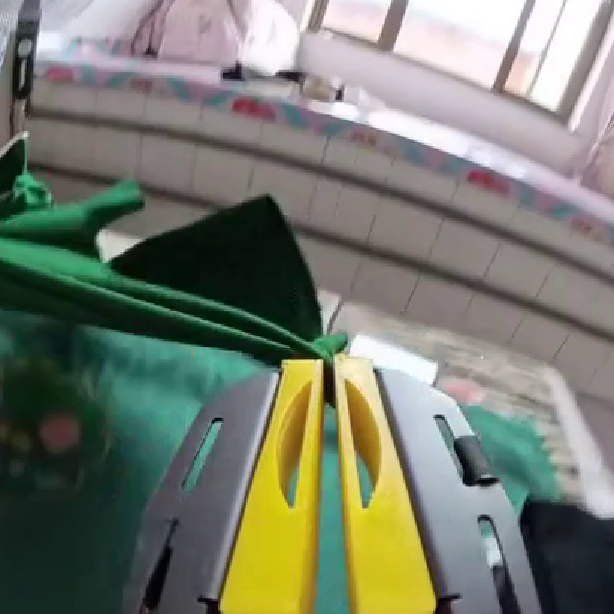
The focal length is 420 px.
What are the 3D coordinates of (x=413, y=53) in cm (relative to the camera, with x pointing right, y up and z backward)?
(83.6, 214.4, -314.0)

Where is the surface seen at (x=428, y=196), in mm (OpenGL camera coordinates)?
(446, 424, -1520)

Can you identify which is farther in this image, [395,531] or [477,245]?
[477,245]

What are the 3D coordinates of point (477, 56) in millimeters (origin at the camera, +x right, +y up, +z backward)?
(1364, 2145, -3045)

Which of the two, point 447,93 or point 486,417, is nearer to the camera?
point 486,417

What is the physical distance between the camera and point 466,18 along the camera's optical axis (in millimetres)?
2907

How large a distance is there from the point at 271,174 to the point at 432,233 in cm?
66.2

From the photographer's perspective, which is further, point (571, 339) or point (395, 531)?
point (571, 339)

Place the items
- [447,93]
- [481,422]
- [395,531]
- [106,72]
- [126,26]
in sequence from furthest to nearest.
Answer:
[447,93] > [126,26] > [106,72] > [481,422] > [395,531]

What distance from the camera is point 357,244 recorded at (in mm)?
1664

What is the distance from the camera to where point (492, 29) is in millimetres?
2902

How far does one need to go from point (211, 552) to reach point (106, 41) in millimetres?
2841

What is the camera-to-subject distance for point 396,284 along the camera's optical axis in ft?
5.61

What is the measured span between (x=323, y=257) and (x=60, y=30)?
1840 mm

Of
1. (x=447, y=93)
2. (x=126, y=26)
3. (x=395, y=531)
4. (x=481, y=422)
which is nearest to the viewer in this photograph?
(x=395, y=531)

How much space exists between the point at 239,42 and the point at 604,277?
2.39m

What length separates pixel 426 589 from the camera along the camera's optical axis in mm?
55

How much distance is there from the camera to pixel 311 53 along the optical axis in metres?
3.18

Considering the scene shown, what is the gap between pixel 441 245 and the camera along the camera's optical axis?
1601mm

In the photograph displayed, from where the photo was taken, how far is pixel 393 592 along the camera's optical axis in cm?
5.5

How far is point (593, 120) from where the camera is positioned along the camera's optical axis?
115.12 inches

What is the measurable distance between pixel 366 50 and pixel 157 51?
1.69 m

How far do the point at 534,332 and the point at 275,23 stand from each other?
2.63m
